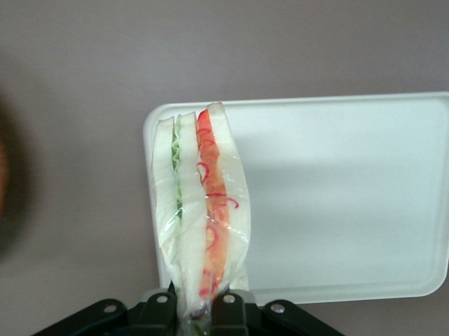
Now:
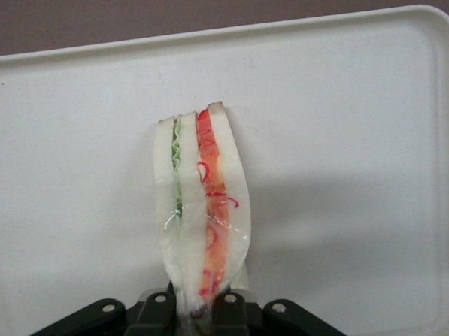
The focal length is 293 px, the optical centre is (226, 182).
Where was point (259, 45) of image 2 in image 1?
[348, 105]
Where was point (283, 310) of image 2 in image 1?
on the gripper
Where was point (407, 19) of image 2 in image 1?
[438, 97]
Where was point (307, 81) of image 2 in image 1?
[373, 129]
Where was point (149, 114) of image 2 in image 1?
[277, 141]
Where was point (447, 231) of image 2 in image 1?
[443, 225]
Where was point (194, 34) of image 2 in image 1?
[311, 96]
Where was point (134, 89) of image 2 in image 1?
[270, 125]
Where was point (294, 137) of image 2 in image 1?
[360, 161]
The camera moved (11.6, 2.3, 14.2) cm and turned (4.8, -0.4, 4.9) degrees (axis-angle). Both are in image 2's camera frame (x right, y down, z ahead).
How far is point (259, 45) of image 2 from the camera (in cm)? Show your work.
In image 1: (348, 105)
Lens distortion: small
Without the rotation = (348, 105) rotated by (-4.8, 0.4, -4.9) degrees = (342, 121)
Parallax in x = 342 - 259 = 83 px
Pixels from centre = 342 - 226 = 116 px
Depth = (focal length * move right - pixels from centre * move ahead) / parallax = (293 * 11.6 - 116 * 14.2) / 83 = (3398.8 - 1647.2) / 83 = 1751.6 / 83 = 21.1 cm
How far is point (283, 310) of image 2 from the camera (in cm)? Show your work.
In image 1: it moves with the camera, so can't triangulate
Estimated depth ≈ 10.8 cm
